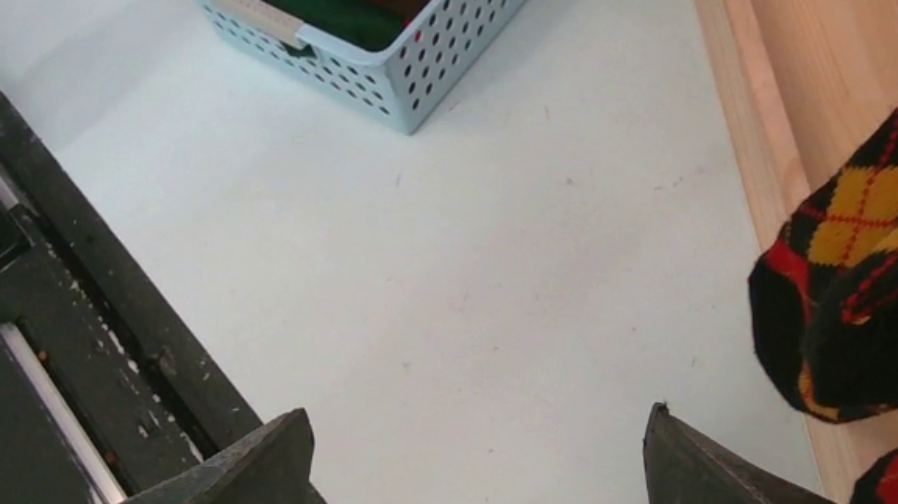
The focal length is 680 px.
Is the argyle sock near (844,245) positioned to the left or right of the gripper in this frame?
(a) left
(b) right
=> (b) right
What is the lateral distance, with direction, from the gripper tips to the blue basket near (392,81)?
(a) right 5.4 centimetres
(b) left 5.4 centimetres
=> (b) left 5.4 centimetres
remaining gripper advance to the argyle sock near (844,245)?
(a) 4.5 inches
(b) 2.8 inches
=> (b) 2.8 inches
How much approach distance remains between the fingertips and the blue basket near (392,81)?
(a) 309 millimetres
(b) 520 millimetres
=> (a) 309 millimetres
